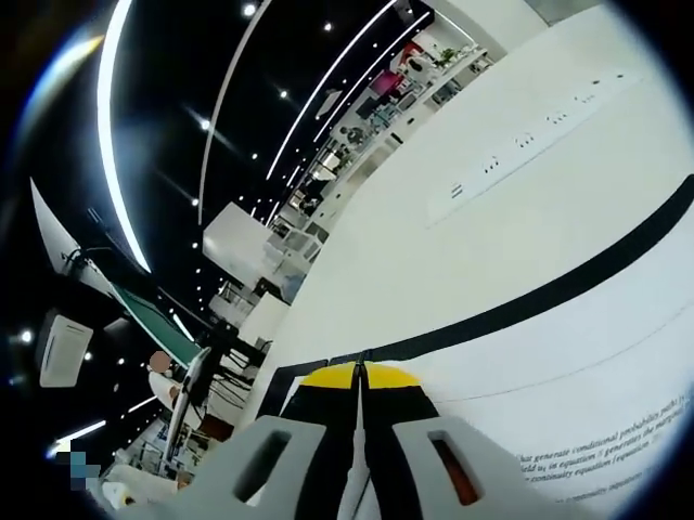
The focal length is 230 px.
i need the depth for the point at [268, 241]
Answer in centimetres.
366.4 centimetres.

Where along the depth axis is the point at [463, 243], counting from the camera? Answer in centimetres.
13.9 centimetres.

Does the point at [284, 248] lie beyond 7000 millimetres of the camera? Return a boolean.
False

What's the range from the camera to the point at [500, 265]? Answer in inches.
3.9 inches.

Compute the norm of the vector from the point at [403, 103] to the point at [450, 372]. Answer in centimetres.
406.3 centimetres.

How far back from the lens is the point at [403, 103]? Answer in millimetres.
3023 millimetres.

